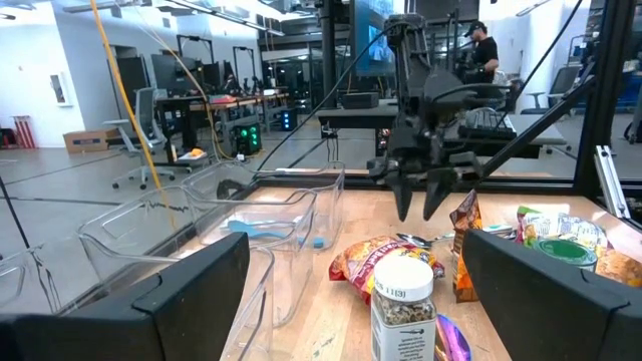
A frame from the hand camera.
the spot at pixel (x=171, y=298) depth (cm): 6.4
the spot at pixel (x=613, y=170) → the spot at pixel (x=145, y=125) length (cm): 392.6
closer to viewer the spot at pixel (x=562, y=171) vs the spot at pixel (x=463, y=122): spot at pixel (x=562, y=171)
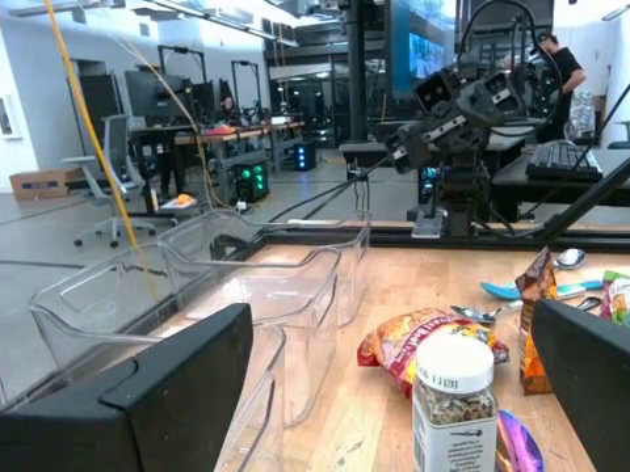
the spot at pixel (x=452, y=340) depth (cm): 25.8
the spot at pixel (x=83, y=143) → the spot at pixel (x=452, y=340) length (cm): 656.0
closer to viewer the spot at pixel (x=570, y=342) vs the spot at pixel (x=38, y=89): spot at pixel (x=570, y=342)
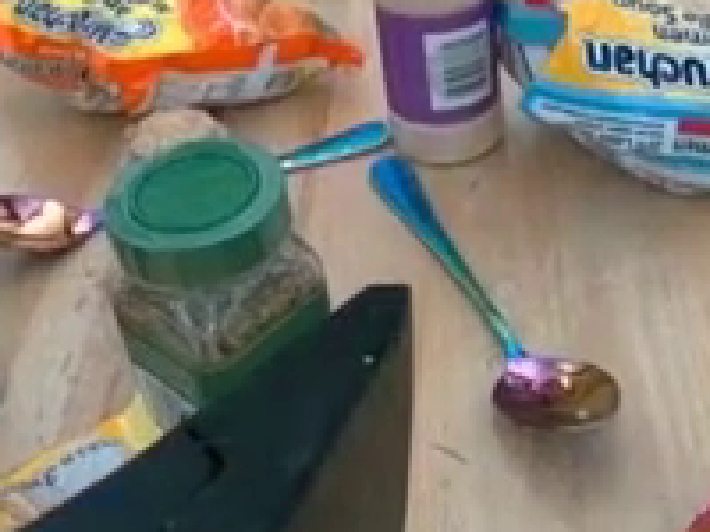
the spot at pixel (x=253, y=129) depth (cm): 49.3
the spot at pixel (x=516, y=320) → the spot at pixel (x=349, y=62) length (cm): 17.1
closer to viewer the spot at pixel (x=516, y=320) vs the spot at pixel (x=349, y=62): spot at pixel (x=516, y=320)
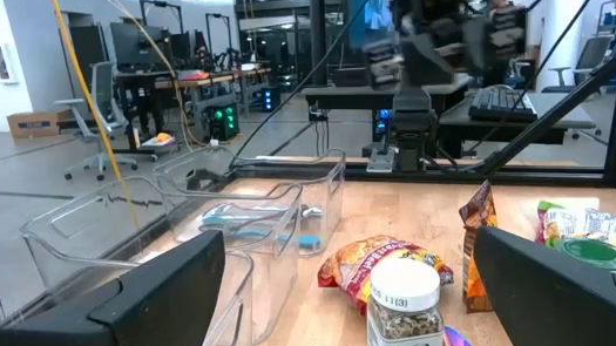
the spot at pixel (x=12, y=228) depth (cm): 270.1
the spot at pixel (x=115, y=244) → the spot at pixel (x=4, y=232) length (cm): 286.6
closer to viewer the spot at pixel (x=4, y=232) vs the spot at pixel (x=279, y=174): spot at pixel (x=279, y=174)
